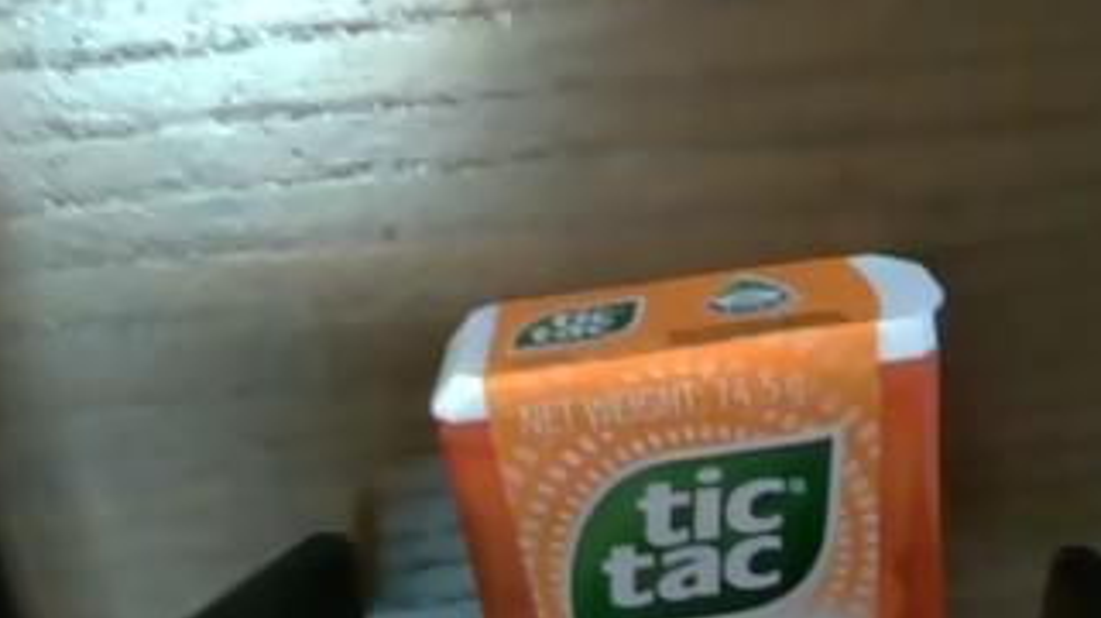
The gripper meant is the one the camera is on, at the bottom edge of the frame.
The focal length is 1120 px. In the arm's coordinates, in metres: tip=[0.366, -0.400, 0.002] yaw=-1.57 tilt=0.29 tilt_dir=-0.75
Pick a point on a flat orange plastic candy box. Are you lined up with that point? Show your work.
Flat orange plastic candy box: at (704, 544)
Where the gripper would land: (682, 614)
Error right in the image: about 0.000 m
Error up in the image: about 0.013 m
Image right, in the arm's axes = (cos(yaw), sin(yaw)) = (cos(-1.57), sin(-1.57)) = (0.001, -1.000)
Image up, in the arm's axes = (-sin(yaw), cos(yaw)) = (1.000, 0.001)
Move = error right * image right + error up * image up = 0.000 * (0.001, -1.000) + 0.013 * (1.000, 0.001) = (0.013, 0.000) m
Target = tip + move = (0.366, -0.400) + (0.013, 0.000) = (0.379, -0.400) m
Length of the move = sqrt(0.013^2 + 0.000^2) = 0.013 m
Lined up (within 0.02 m)? 0.013 < 0.02, so yes
